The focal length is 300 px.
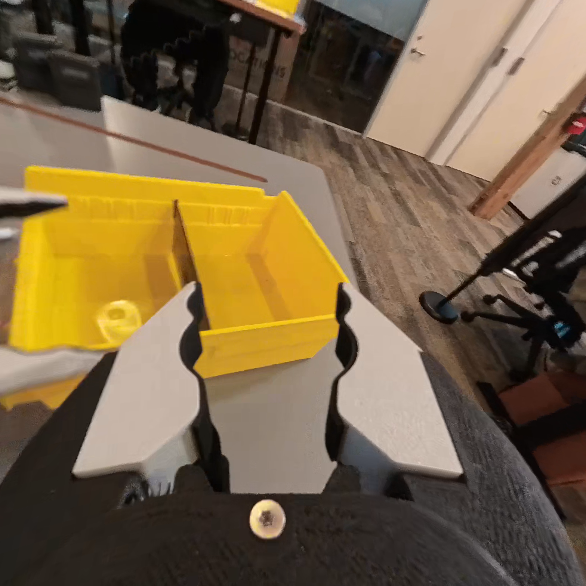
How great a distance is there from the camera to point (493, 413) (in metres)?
1.444

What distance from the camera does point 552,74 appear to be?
3.767 m

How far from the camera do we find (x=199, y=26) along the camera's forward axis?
4.767ft

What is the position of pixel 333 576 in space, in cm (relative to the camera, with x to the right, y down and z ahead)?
(0.6, 4.2, 4.2)

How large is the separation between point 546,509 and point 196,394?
0.244 ft

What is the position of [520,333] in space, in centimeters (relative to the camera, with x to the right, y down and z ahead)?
(142.8, 27.6, 203.2)

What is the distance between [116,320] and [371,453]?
29.6 cm

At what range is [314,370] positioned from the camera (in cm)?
35.4

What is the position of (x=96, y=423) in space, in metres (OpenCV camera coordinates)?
(-0.046, 0.031, 0.065)

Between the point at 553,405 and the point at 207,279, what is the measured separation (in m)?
1.576

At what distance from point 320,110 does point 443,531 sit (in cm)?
437.5

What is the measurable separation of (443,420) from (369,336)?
33 mm

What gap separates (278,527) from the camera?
4.8cm

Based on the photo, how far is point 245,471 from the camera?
0.825ft

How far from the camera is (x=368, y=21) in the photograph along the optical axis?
3292mm

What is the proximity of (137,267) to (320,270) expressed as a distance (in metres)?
0.224

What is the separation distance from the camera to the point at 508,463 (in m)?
0.064

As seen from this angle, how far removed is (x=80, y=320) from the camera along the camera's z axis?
286mm
